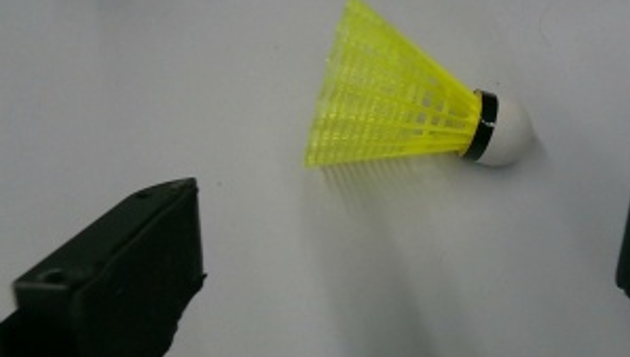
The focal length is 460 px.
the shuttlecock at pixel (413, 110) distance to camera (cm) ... 16
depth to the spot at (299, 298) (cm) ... 17
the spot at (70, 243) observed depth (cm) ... 7
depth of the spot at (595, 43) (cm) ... 19
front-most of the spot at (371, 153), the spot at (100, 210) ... spot at (371, 153)
